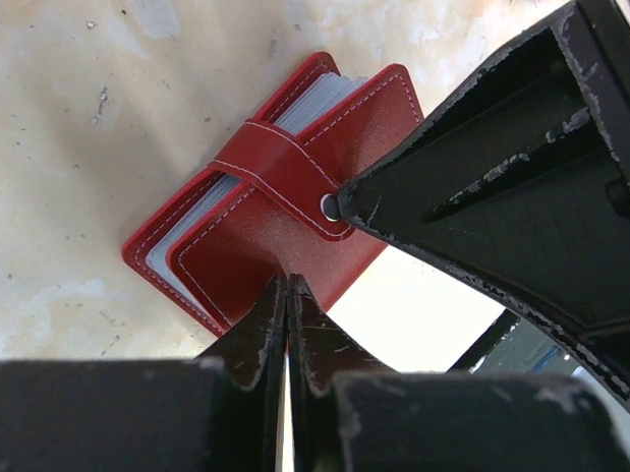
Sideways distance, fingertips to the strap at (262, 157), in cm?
0.7cm left
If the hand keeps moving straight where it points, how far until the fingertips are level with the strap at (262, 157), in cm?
about 2.4cm
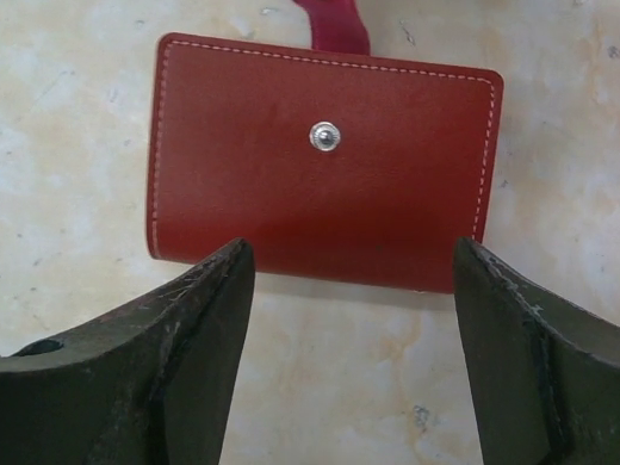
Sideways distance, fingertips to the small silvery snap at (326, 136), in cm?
0.8cm left
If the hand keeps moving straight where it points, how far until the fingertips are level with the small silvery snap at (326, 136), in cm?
about 3.0cm
